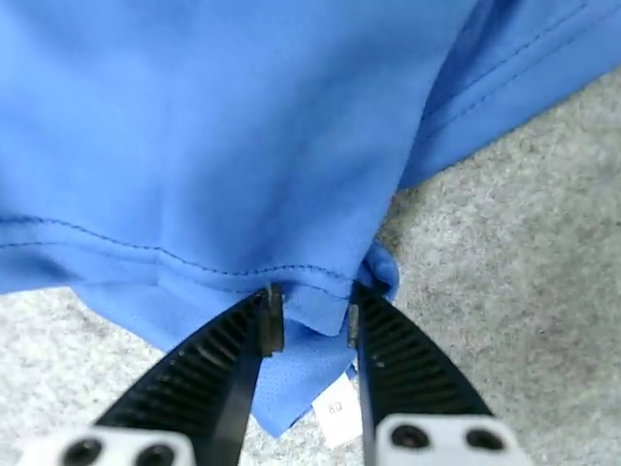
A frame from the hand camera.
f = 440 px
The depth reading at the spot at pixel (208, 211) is 130 mm.
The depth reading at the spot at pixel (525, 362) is 153 mm.
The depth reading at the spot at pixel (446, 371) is 91 mm.
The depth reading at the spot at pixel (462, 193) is 136 mm.
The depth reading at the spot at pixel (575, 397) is 156 mm.
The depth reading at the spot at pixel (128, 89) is 122 mm.
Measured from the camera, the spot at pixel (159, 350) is 161 mm away.
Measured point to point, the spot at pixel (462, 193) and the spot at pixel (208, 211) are 77 mm apart.
